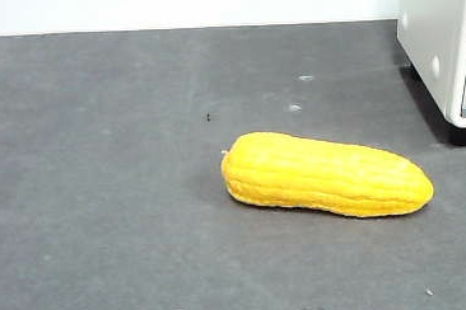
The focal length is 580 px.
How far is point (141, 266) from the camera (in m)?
0.332
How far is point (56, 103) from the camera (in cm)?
53.3
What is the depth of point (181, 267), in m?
0.330
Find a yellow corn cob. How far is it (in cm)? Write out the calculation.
Pixel: (271, 169)
Opposite edges: (221, 164), (431, 188)
Size in pixels = sqrt((431 - 221)^2 + (188 - 164)^2) = 211 px
Actual size ≈ 13.4 cm
Depth = focal length * actual size / size in pixels = 580 * 13.4 / 211 = 36.8 cm
